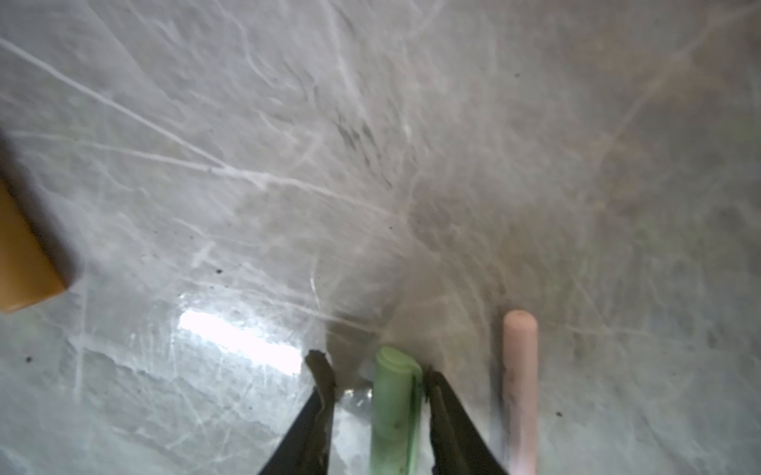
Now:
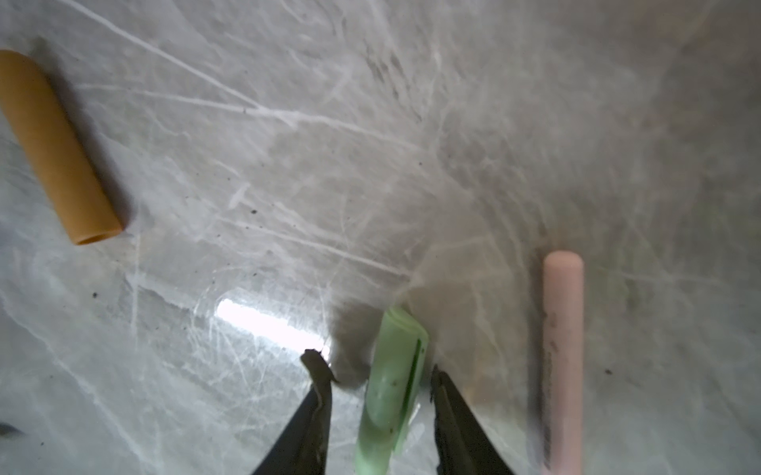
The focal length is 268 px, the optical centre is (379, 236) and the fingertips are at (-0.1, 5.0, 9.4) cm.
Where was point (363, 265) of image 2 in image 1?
[334, 323]
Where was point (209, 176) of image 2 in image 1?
[169, 234]
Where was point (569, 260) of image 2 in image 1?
[525, 322]
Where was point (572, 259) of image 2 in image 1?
[528, 321]
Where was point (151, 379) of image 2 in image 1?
[97, 447]
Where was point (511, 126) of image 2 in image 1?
[475, 196]
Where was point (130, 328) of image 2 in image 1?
[73, 393]
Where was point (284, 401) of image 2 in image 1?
[251, 460]
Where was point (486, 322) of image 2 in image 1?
[453, 374]
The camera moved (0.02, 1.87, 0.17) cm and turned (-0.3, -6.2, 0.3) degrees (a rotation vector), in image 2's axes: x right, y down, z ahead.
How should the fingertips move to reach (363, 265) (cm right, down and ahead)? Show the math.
In image 1: (334, 323)
Lens distortion: small
With the camera's turn undone = (334, 323) rotated by (0.3, 6.2, -0.3) degrees = (364, 321)
Parallax in y = 321 - 265 = 56 px
Pixels from centre = 321 - 236 = 85 px
Depth = (focal length * move down - pixels from centre * move ahead) / parallax = (268 * 1.87 - 85 * 0.17) / 56 = (501.16 - 14.45) / 56 = 486.71 / 56 = 8.7 cm
Right of the camera = (x - centre x) * depth / focal length = (363 - 379) * 8.7 / 268 = -0.5 cm
Down from the camera = (y - centre y) * depth / focal length = (265 - 236) * 8.7 / 268 = 0.9 cm
From the fingertips = (right, down, depth) - fingertips = (-0.5, 0.9, 8.7) - (-0.1, 5.0, 9.4) = (-0.4, -4.1, -0.7) cm
If I closed now, would that point be between the fingertips? no
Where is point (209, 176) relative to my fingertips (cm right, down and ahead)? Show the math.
In image 1: (169, 234)
Lens distortion: small
With the camera's turn undone = (169, 234) rotated by (0.3, 6.2, -0.3) degrees = (212, 234)
Parallax in y = 234 - 176 = 58 px
Pixels from centre = 234 - 236 = -2 px
Depth = (focal length * move down - pixels from centre * move ahead) / parallax = (268 * 1.87 - (-2) * 0.17) / 58 = (501.16 - (-0.34)) / 58 = 501.5 / 58 = 8.6 cm
Right of the camera = (x - centre x) * depth / focal length = (209 - 379) * 8.6 / 268 = -5.5 cm
Down from the camera = (y - centre y) * depth / focal length = (176 - 236) * 8.6 / 268 = -1.9 cm
From the fingertips = (right, down, depth) - fingertips = (-5.5, -1.9, 8.6) - (-0.1, 5.0, 9.4) = (-5.4, -6.9, -0.8) cm
If I closed now, would that point be between the fingertips? no
